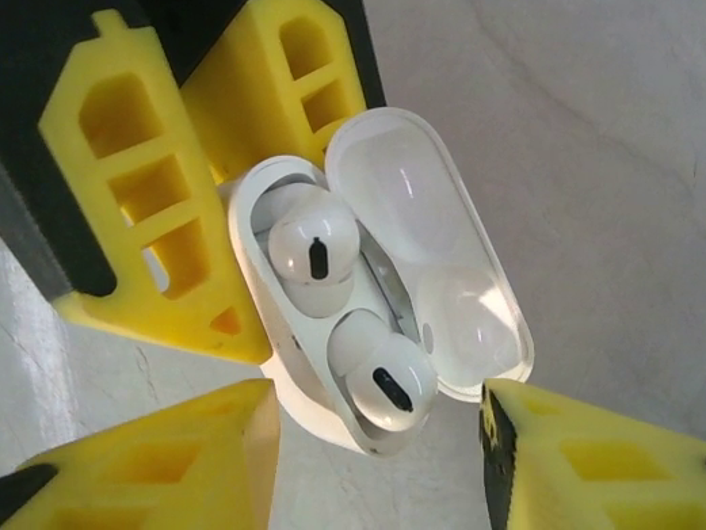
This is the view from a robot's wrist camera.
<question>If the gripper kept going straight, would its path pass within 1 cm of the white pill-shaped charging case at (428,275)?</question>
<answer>No</answer>
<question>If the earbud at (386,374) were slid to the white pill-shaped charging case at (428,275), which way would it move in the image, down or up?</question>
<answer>Up</answer>
